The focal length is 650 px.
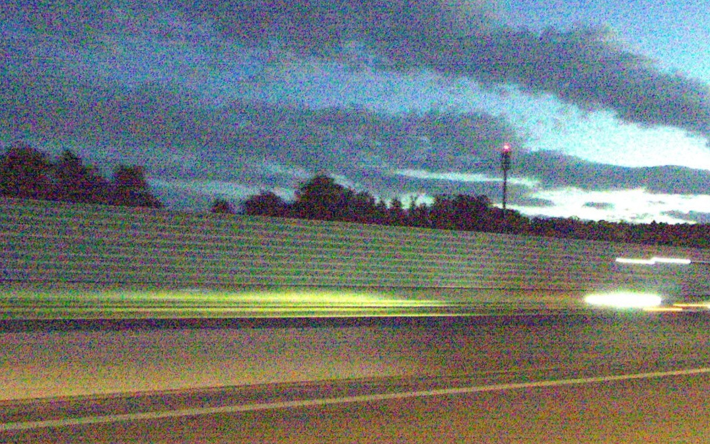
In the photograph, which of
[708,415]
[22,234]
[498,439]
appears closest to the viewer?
[498,439]

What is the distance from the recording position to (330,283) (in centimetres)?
3177

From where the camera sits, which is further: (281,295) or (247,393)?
(281,295)

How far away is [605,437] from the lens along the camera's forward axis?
21.5 feet

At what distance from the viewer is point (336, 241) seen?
32.0 m

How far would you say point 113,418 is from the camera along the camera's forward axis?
275 inches

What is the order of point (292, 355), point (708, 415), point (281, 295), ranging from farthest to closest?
point (281, 295), point (292, 355), point (708, 415)

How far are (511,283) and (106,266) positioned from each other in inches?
883

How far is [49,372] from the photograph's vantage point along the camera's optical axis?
7.75 m

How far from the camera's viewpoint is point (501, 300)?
37.1 metres

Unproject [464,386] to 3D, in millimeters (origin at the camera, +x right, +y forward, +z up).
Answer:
(1693, 9844, -2427)

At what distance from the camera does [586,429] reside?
22.8 feet

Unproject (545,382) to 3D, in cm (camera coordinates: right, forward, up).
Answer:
(312, 1047, -252)

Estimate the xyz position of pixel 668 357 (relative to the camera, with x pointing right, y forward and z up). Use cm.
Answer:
(667, 1369, -277)

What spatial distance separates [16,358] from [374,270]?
25.9m

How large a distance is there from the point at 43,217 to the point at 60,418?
20.5m

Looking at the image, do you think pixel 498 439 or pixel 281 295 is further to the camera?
pixel 281 295

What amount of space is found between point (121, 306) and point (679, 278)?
88.6 feet

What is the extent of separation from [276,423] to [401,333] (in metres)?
3.86

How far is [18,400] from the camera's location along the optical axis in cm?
746

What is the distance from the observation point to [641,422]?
7.46 metres

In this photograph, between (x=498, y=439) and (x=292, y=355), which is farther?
(x=292, y=355)

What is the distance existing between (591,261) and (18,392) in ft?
128
